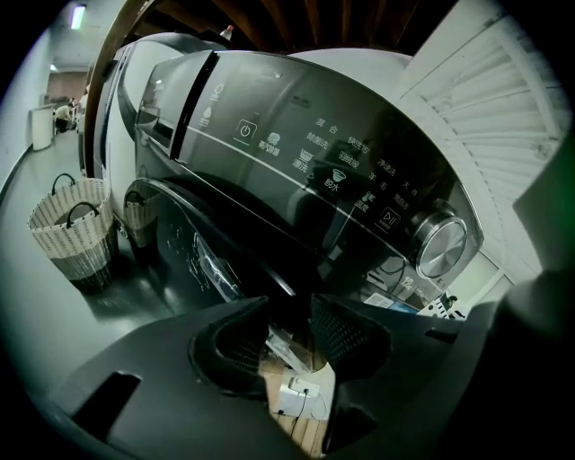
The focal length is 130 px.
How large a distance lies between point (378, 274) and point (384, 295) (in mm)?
36

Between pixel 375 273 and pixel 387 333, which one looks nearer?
pixel 387 333

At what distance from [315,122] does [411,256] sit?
0.14m

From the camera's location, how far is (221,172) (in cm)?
11.5

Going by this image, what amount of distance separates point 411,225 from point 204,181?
0.660ft

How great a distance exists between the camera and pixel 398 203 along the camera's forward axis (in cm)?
8.9

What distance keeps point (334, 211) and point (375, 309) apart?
0.241 feet

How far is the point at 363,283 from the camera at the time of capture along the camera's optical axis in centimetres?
12.5

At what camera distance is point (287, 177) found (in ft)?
0.34

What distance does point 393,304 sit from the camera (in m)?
0.13

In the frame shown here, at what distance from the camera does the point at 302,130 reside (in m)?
0.09

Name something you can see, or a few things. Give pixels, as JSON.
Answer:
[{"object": "door", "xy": [202, 255]}]

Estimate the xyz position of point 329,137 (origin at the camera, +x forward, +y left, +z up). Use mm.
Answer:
(84, -30, 66)

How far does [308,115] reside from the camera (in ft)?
0.27

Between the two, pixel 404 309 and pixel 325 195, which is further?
pixel 404 309

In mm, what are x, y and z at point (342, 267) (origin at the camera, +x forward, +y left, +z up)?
(123, -53, -37)

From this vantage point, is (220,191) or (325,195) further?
(220,191)

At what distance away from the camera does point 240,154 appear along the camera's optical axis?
0.343 ft
